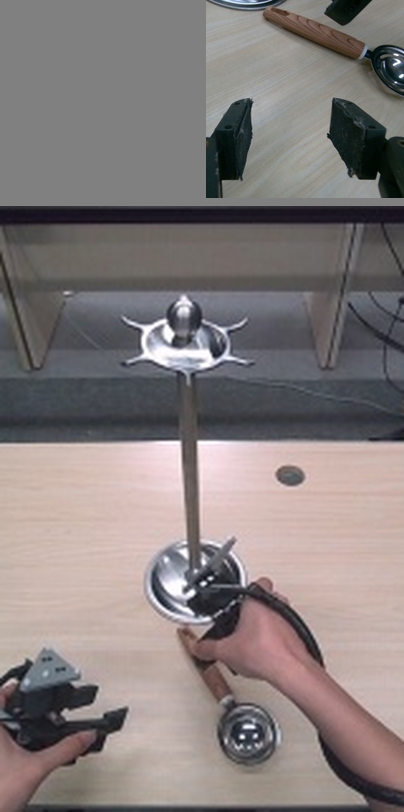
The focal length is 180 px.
the surface at column 376, row 25 compared to the ladle at column 316, row 31, nearer: ladle at column 316, row 31
the surface at column 306, row 16 depth estimate (metres): 0.24
the surface at column 261, row 36 depth (metres): 0.20
measured distance the surface at column 376, row 25 to the surface at column 306, row 16 (metres): 0.11
the surface at column 261, row 36 ↔ the ladle at column 316, row 31 distance (metres): 0.06
which farther the surface at column 345, row 179 or the surface at column 357, row 29: surface at column 357, row 29
